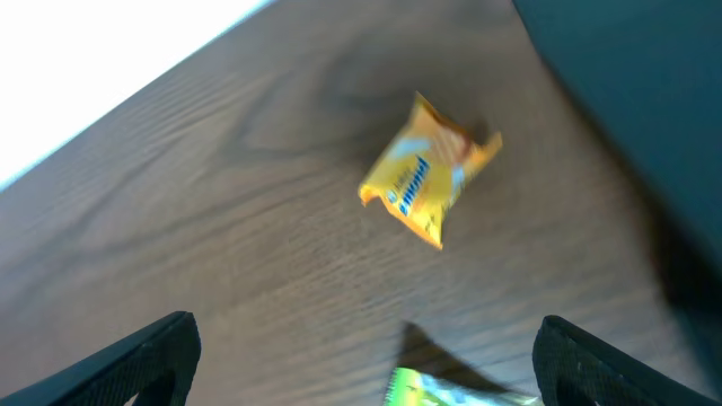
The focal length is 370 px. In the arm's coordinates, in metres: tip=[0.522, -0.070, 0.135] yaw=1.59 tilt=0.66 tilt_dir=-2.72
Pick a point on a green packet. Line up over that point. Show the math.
Green packet: at (420, 389)
Where the gripper would land: (428, 288)
Error right in the image ≈ -0.001 m
Error up in the image ≈ -0.051 m
Image right, in the arm's axes = (cos(yaw), sin(yaw)) = (cos(1.59), sin(1.59)) = (-0.019, 1.000)
Image up, in the arm's axes = (-sin(yaw), cos(yaw)) = (-1.000, -0.019)
Move = error right × image right + error up × image up = -0.001 × (-0.019, 1.000) + (-0.051) × (-1.000, -0.019) = (0.051, 0.000) m
New position = tip + move = (0.522, -0.070) + (0.051, 0.000) = (0.573, -0.070) m
Distance to move = √(0.051² + 0.000²) = 0.051 m
Lined up before moving (within 0.02 m)? 0.051 ≥ 0.02, so no
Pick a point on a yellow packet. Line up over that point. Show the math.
Yellow packet: at (432, 159)
Where the gripper would land: (428, 288)
Error right in the image ≈ 0.007 m
Error up in the image ≈ 0.075 m
Image right, in the arm's axes = (cos(yaw), sin(yaw)) = (cos(1.59), sin(1.59)) = (-0.019, 1.000)
Image up, in the arm's axes = (-sin(yaw), cos(yaw)) = (-1.000, -0.019)
Move = error right × image right + error up × image up = 0.007 × (-0.019, 1.000) + 0.075 × (-1.000, -0.019) = (-0.075, 0.006) m
New position = tip + move = (0.522, -0.070) + (-0.075, 0.006) = (0.447, -0.064) m
Distance to move = √((-0.075)² + 0.006²) = 0.075 m
Lined up before moving (within 0.02 m)? 0.075 ≥ 0.02, so no
